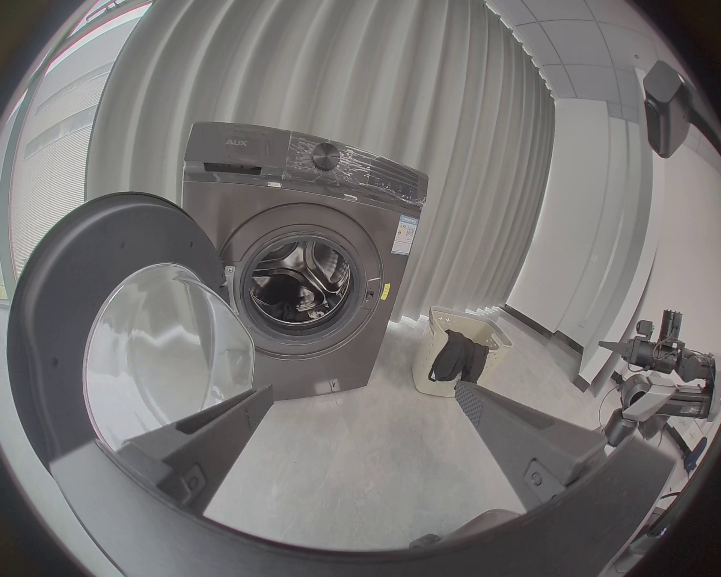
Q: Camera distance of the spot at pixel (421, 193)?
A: around 19.1 inches
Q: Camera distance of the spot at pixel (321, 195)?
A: around 15.7 inches
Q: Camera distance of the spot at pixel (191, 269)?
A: around 9.6 inches
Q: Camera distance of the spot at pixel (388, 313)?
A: around 25.2 inches
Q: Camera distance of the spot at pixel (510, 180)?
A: around 47.9 inches
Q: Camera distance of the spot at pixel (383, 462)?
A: around 20.1 inches
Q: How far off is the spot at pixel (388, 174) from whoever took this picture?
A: around 17.0 inches
